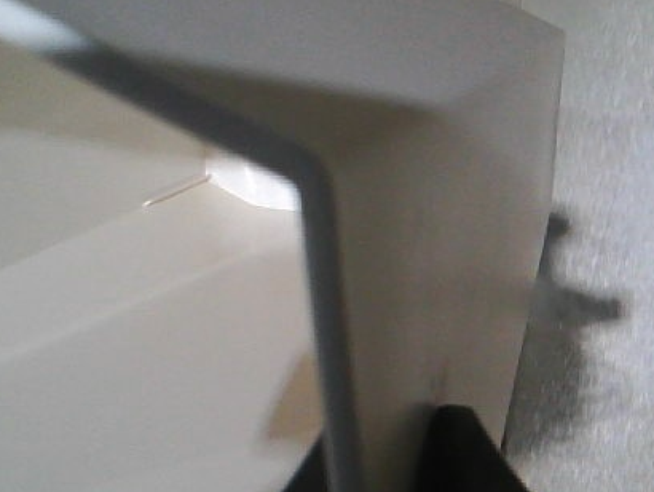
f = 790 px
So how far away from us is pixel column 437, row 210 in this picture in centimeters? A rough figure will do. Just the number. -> 9
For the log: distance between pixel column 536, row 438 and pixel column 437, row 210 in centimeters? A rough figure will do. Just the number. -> 95
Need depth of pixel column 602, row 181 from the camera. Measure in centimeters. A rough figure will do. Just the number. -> 69
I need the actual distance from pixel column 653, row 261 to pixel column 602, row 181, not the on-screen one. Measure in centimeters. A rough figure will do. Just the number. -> 8
